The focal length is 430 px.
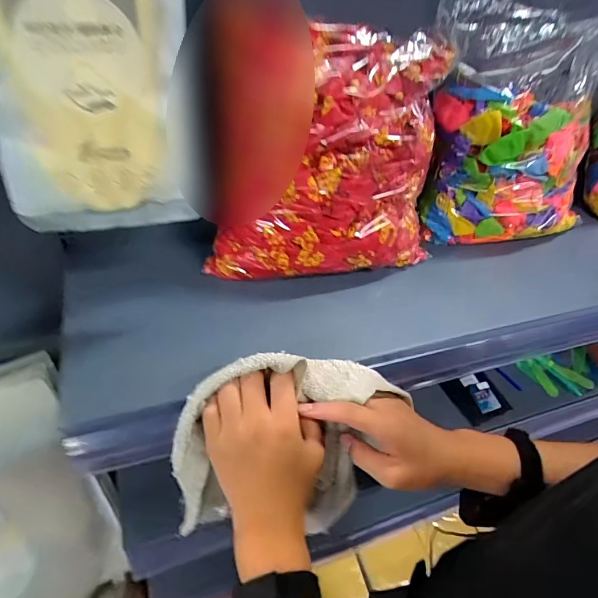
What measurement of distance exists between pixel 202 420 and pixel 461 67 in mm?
510

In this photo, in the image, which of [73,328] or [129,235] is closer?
[73,328]

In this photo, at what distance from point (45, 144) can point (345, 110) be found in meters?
0.27

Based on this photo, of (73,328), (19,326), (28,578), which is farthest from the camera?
(28,578)

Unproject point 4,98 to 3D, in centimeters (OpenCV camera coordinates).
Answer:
(-21.6, -14.7, 31.5)

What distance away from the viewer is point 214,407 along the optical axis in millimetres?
376

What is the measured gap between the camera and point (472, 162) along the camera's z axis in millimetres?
582

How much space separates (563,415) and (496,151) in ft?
1.78

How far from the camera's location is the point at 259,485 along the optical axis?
35.3 centimetres

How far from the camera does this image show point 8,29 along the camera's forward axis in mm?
289

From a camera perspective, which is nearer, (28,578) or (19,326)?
(19,326)

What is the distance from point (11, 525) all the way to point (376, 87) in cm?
79.8

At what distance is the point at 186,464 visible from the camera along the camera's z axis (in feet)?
1.27

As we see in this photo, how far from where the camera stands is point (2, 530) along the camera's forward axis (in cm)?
65.6

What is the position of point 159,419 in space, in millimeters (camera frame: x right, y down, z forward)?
(-130, 112, 400)

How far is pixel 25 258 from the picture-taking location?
0.58 m

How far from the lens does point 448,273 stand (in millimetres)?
602

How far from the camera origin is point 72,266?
60.1 cm

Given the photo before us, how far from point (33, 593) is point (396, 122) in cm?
93.2

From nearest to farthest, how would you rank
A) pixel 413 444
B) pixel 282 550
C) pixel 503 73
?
pixel 282 550
pixel 413 444
pixel 503 73

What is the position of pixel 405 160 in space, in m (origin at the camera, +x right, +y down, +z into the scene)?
(0.124, -0.161, 0.498)

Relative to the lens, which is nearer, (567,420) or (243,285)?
(243,285)

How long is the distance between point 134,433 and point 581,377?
85.2cm
